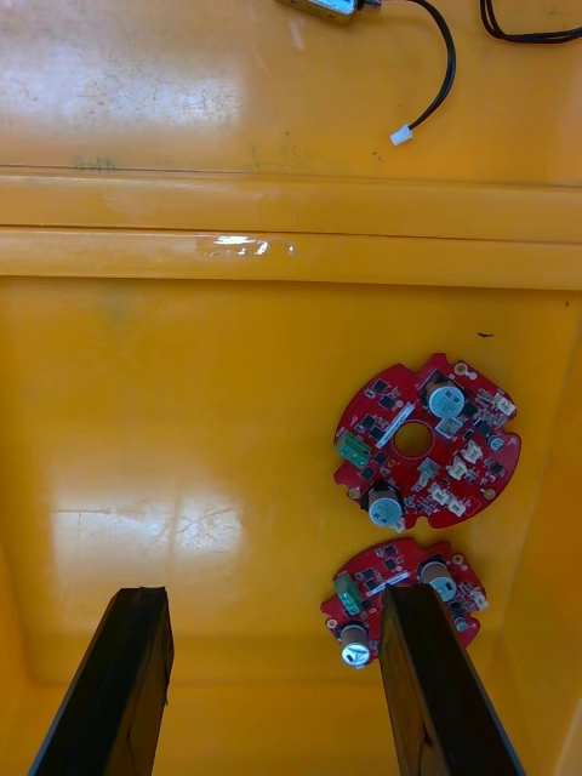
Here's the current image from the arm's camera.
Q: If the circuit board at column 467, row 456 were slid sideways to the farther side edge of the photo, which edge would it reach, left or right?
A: left
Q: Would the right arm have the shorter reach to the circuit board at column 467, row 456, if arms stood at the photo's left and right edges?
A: yes
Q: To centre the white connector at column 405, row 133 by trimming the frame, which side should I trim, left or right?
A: left
